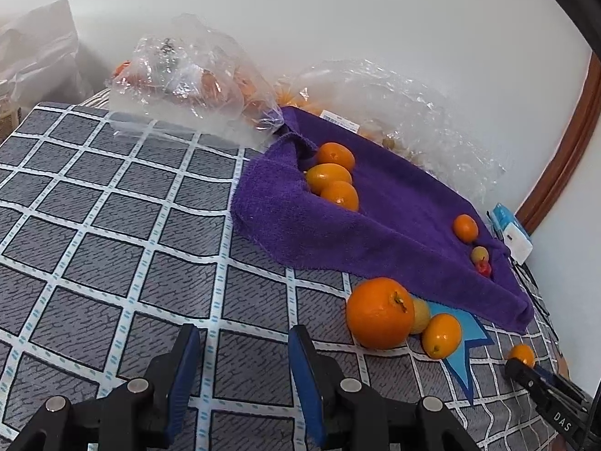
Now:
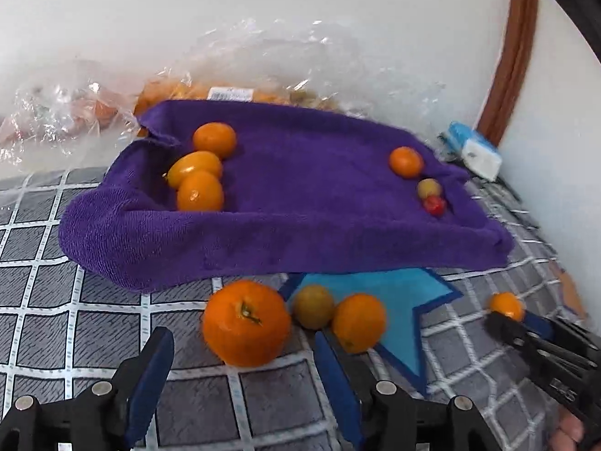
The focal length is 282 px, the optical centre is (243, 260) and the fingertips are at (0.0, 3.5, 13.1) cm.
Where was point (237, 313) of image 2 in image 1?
[391, 301]
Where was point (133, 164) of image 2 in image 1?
[292, 152]
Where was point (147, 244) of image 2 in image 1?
[323, 226]
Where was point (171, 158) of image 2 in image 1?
[305, 160]
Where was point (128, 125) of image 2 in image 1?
[271, 115]
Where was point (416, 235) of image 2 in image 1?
[480, 285]
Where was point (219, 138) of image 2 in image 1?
[344, 159]
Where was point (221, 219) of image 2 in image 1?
[375, 227]
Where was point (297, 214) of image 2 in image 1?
[418, 242]
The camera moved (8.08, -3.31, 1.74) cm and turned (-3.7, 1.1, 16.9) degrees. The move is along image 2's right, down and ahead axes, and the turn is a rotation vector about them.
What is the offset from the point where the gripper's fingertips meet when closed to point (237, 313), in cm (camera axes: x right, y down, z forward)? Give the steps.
In image 1: (391, 301)
Lens distortion: too large to triangulate
Estimated depth ≈ 11.9 cm
Right of the camera = (x − centre x) × depth / focal length = (237 − 243) × 11.9 / 282 = -0.3 cm
Down from the camera = (y − centre y) × depth / focal length = (313 − 260) × 11.9 / 282 = 2.2 cm
Offset = (right, down, depth) − fingertips = (-0.3, 2.2, 11.9) − (0.0, 3.5, 13.1) = (-0.3, -1.3, -1.2) cm
Would closing now pinch that exact spot? maybe
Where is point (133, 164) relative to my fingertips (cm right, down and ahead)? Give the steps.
In image 1: (292, 152)
Lens distortion: too large to triangulate
Estimated depth ≈ 17.5 cm
Right of the camera ≈ -7.5 cm
Down from the camera ≈ -6.5 cm
Offset = (right, down, depth) − fingertips = (-7.5, -6.5, 17.5) − (0.0, 3.5, 13.1) = (-7.5, -10.0, 4.4) cm
Would closing now pinch that exact spot? no
